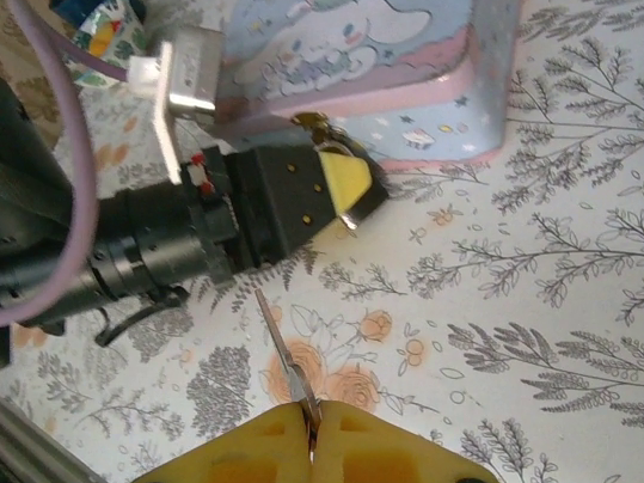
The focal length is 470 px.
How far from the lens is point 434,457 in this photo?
69mm

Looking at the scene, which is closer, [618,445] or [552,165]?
[618,445]

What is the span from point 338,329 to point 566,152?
151mm

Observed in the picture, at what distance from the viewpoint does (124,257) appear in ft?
0.738

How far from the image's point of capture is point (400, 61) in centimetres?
21.8

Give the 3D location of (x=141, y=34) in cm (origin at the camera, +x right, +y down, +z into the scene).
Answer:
(-21.1, -24.2, 53.8)

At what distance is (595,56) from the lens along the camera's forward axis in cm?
24.8

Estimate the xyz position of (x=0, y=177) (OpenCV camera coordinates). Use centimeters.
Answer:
(-12.4, -2.5, 17.3)

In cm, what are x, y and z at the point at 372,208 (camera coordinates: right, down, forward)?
(2.9, -1.9, 27.6)

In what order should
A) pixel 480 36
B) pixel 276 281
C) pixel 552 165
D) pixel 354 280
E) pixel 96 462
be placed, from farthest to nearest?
pixel 96 462
pixel 276 281
pixel 354 280
pixel 552 165
pixel 480 36

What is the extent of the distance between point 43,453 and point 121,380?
0.353 ft

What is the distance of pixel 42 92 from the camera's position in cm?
67.8

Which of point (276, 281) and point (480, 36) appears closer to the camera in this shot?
point (480, 36)

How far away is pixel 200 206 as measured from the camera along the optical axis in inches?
8.34

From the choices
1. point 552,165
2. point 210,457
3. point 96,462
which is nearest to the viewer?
point 210,457

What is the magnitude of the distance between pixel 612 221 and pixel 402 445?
0.188 meters

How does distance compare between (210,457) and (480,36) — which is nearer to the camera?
(210,457)

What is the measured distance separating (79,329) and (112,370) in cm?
7.7

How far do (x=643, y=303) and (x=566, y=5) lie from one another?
175mm

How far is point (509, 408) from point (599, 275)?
70mm

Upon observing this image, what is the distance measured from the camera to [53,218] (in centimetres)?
19.6

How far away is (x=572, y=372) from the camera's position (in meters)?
0.198

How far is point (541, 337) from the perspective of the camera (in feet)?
0.688
